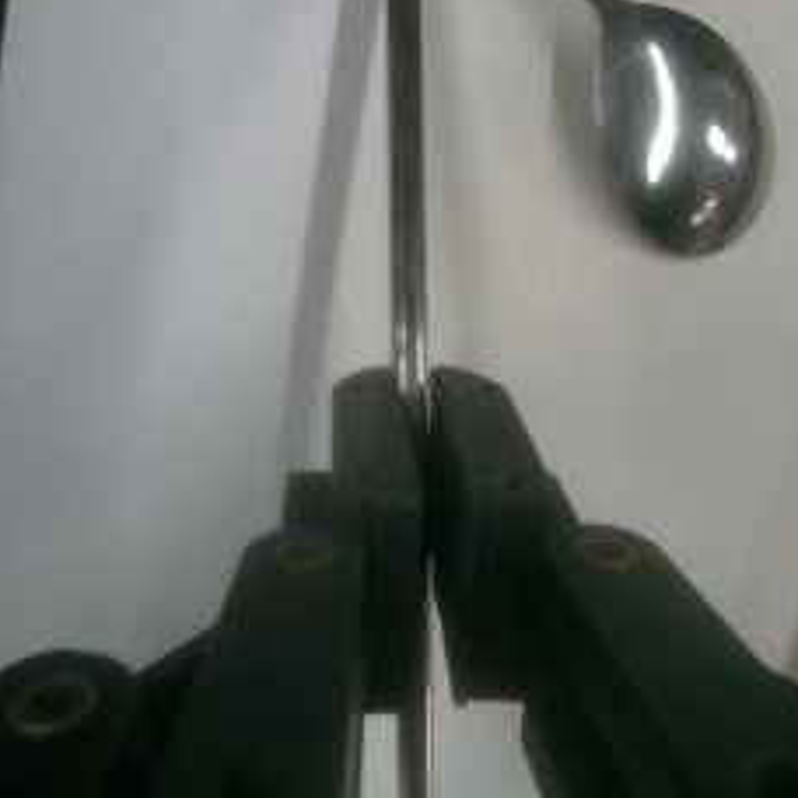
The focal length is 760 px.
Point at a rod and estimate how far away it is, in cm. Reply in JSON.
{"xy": [404, 169], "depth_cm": 14.6}
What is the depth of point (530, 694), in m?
0.076
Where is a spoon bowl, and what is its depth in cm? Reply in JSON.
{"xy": [677, 124], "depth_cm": 14.9}
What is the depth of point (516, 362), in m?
0.153
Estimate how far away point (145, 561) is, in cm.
14.5
